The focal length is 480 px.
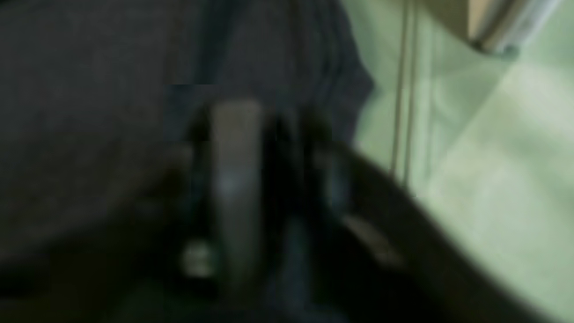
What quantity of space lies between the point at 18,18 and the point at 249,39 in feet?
0.454

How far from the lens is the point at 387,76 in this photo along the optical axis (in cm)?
26.5

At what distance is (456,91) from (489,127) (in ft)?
0.083

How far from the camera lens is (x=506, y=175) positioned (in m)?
0.244

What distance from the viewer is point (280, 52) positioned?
270 mm

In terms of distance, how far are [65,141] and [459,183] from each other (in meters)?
0.208

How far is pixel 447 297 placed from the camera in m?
0.063

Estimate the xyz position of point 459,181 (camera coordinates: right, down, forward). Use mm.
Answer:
(86, 10, 244)

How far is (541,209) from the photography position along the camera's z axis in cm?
23.8

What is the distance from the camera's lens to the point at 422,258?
0.071 metres

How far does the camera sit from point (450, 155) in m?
0.249

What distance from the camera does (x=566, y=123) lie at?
252 mm

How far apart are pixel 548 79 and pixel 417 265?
23.4cm

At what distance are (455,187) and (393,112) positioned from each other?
1.98 inches

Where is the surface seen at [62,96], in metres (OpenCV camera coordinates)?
(-0.125, -0.036, 0.267)

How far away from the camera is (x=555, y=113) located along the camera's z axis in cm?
25.5

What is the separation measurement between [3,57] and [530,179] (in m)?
0.294

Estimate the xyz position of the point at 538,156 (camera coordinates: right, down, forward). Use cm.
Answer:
(12.7, -0.2, 24.7)
